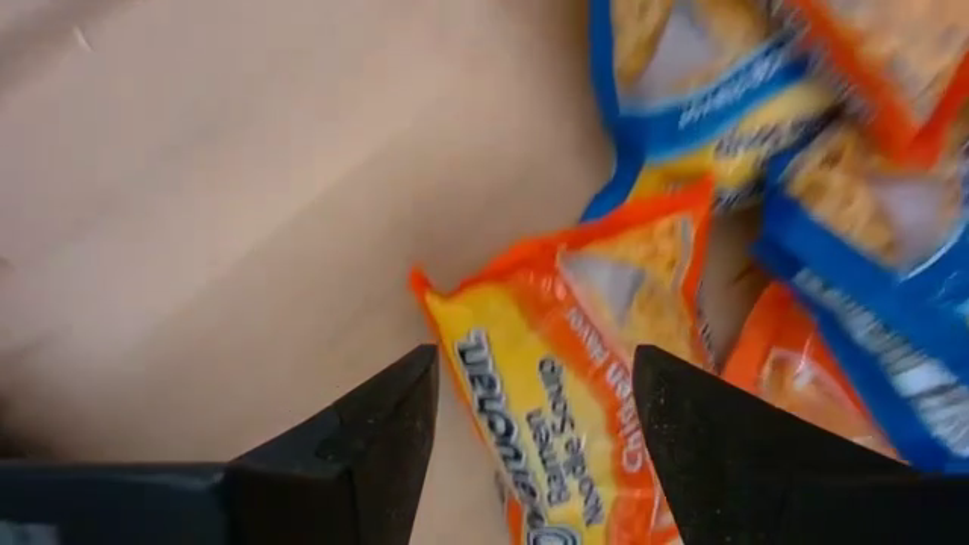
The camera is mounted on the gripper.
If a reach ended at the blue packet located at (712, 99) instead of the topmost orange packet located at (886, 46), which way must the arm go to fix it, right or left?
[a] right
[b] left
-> [a] right
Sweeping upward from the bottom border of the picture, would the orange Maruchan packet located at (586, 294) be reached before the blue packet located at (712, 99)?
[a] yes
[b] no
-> [a] yes
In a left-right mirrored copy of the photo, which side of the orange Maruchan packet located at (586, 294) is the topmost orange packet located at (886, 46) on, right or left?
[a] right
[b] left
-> [b] left
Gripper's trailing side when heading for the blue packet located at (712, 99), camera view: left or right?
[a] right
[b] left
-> [b] left
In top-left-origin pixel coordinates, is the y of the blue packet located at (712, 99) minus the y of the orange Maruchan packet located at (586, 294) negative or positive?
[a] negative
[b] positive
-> [a] negative
